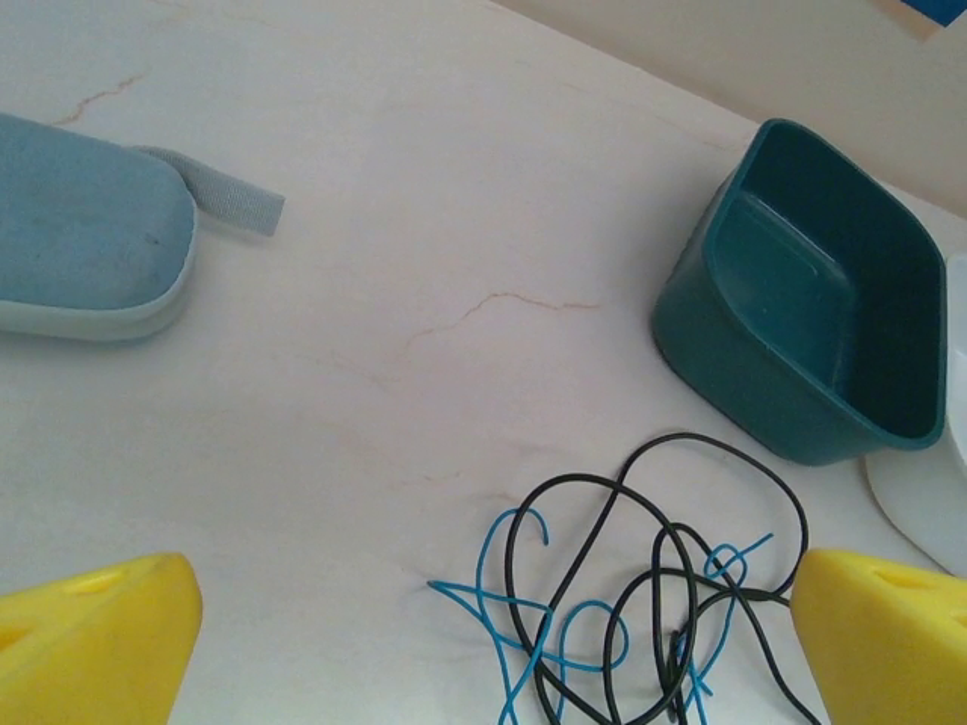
**Holding the teal tray at column 801, row 313 in place, does the gripper have to shift left to align with it horizontally? (yes/no)**
No

**in this photo, which way does the teal tray at column 801, row 313 have to slide to end up at the blue pouch: right or left?**
Left

**If we want the gripper farther from the faint hairline crack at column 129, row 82, do we nudge it right or left?**
Right

**in terms of distance from the camera, is the teal tray at column 801, row 313 farther or closer than the blue pouch?**
Farther

**If the robot picked up the faint hairline crack and carried it to the teal tray at column 801, row 313, would that object end up farther from the camera or closer to it than where it started?**
Farther

**Which way, up or down in the image, would the teal tray at column 801, row 313 have to slide to end up at the faint hairline crack?**
Up

